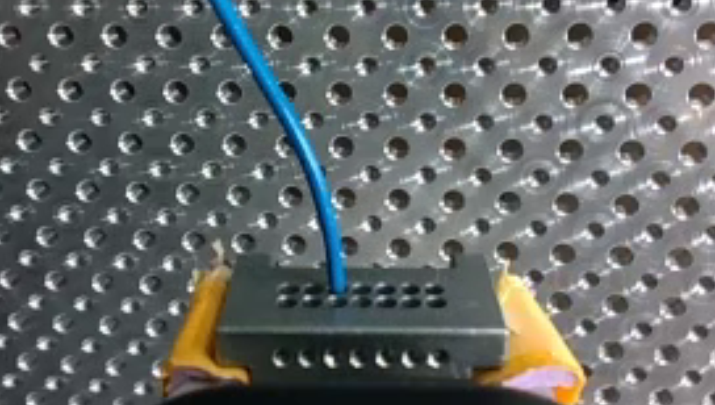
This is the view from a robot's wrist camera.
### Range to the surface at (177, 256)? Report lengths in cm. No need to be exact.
31 centimetres from the camera.

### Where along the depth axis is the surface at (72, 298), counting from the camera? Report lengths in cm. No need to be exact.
33 centimetres from the camera.

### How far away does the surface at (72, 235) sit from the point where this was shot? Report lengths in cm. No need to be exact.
Depth: 31 centimetres.

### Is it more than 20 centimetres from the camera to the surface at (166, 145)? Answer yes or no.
Yes

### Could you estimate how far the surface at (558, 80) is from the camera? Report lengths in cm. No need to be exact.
Approximately 27 centimetres.

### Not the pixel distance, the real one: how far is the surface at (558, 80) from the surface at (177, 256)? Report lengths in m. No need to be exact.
approx 0.16 metres

